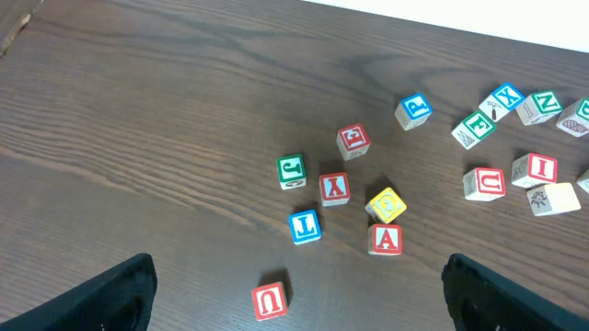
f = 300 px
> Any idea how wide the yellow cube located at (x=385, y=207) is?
1.4 in
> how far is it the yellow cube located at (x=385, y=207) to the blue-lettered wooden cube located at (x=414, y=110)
5.0 in
